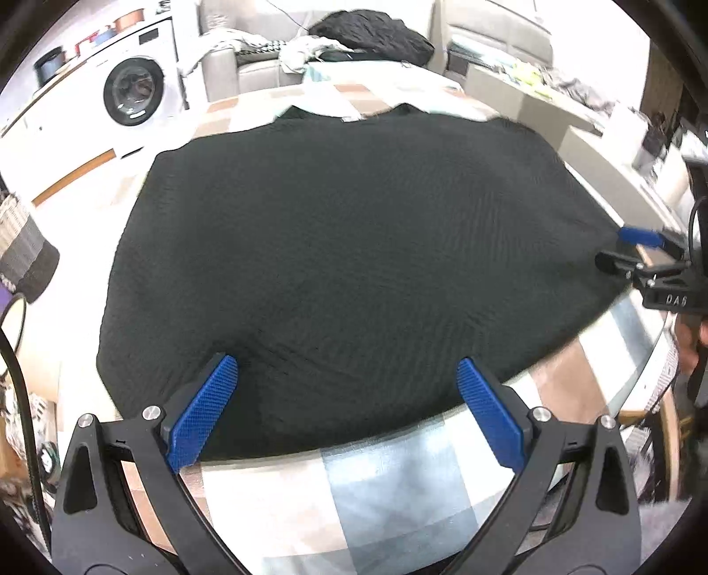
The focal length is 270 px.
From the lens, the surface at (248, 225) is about 7in away.
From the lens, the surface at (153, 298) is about 5in away.
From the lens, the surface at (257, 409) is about 4in away.
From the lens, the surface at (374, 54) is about 54in away.
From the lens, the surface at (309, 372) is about 5in away.
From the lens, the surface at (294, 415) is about 4in away.
